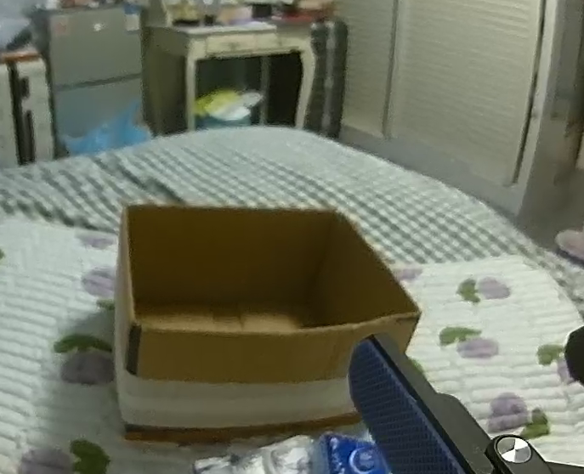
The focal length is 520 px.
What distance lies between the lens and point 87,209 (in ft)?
2.025

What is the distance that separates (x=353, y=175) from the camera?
811mm

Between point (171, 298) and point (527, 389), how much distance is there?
37.0cm

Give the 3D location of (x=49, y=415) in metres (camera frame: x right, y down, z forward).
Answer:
(-0.183, 0.147, 0.369)

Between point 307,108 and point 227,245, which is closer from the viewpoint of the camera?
point 227,245

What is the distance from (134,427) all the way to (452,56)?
2.460m

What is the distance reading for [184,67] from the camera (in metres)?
2.119

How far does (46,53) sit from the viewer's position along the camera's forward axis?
66.24 inches

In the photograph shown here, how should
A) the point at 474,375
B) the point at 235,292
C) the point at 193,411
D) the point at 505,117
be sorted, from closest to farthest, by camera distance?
the point at 193,411 → the point at 474,375 → the point at 235,292 → the point at 505,117

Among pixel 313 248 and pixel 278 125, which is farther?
pixel 278 125

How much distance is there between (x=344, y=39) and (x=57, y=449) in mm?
2628

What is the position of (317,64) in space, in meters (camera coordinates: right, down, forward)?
(0.158, -0.868, 2.597)

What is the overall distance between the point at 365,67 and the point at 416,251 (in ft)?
7.712

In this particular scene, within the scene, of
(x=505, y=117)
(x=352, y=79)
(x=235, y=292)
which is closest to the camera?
(x=235, y=292)

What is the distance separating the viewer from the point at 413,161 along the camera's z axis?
275.7 cm

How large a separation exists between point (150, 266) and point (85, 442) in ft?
0.603

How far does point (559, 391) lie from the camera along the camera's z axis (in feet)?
1.539

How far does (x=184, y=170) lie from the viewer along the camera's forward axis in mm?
773

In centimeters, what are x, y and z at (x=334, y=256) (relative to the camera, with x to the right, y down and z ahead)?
(4.3, 2.0, 53.2)

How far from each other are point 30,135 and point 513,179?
7.033ft

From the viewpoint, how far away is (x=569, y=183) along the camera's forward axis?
2871mm

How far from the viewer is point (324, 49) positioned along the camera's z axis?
257.8 centimetres

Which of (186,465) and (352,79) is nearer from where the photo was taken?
(186,465)
